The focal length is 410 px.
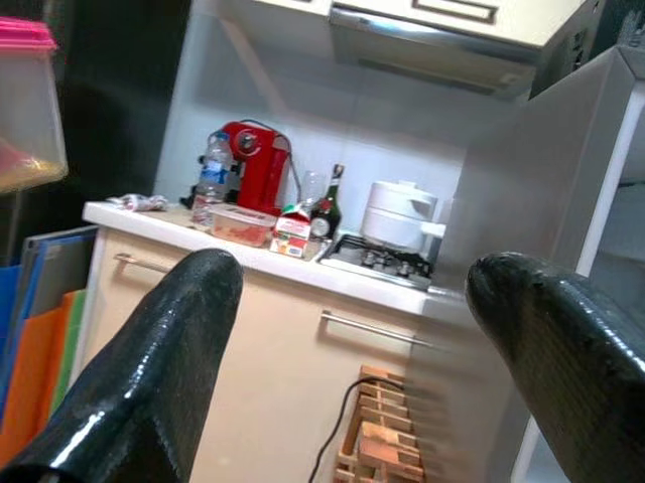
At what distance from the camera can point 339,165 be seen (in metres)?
1.185

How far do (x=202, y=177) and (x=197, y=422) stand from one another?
88.1cm

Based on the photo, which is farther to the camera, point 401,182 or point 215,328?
point 401,182

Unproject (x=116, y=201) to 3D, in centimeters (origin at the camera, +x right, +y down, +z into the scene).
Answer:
(-43.8, -7.4, 86.5)

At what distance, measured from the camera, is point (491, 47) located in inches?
34.98

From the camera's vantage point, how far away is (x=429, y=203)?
3.375 feet

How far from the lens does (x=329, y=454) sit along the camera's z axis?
78.5 centimetres

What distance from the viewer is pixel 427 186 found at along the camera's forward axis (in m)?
1.174

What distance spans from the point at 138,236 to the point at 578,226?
0.750m

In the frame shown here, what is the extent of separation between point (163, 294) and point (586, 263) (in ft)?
1.071

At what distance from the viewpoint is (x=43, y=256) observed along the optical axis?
740mm

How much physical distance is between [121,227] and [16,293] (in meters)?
0.217

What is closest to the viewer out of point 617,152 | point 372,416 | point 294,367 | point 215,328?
point 215,328

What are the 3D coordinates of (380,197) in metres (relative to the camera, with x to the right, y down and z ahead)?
(0.147, -0.099, 1.043)

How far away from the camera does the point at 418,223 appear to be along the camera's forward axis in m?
1.023

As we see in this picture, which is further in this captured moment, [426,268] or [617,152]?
[426,268]

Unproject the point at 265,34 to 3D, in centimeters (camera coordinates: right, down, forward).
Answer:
(-16.2, -57.3, 115.5)

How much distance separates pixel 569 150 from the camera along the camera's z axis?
339 millimetres

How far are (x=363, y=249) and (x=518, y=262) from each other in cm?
87.1

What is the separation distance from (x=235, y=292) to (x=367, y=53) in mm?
1120

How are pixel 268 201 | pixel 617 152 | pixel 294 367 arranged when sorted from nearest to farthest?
pixel 617 152, pixel 294 367, pixel 268 201

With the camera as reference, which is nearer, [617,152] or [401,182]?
[617,152]

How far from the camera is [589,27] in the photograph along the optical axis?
439mm
